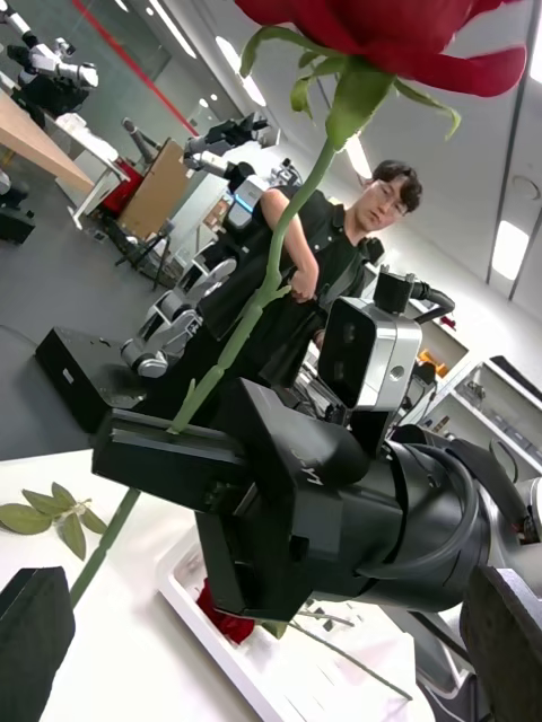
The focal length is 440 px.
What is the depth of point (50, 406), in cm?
206.5
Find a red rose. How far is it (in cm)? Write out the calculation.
Pixel: (236, 630)
Edge pixels: (200, 593), (248, 636)
Apparent size = √((248 - 200)² + (636 - 593)²) = 64 px
Physical size ≈ 8.2 cm
Depth = focal length · physical size / apparent size = 440 · 8.2 / 64 = 56.4 cm
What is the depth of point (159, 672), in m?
0.498
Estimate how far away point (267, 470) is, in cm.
17.9
